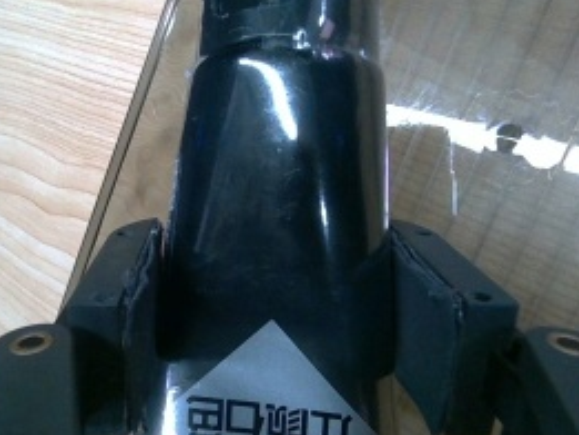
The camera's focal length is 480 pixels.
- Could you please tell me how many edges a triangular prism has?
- A triangular prism has nine edges.
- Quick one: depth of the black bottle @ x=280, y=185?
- 80 millimeters.
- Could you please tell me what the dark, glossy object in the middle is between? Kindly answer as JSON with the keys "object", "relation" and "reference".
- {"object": "dark glossy bottle", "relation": "between", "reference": "two black gripper fingers"}
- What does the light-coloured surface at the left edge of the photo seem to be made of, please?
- Wood, or a wood-look laminate.
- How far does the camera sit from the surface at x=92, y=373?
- 67 millimeters.
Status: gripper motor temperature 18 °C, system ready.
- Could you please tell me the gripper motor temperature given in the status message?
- The gripper motor temperature is 18 °C.
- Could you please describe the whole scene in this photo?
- A dark, glossy bottle with a silver label area bearing dark characters is held between two black gripper fingers. Behind it is a clear, transparent sheet or container with a bright reflection on it. A light wood-grain surface is visible at the left.
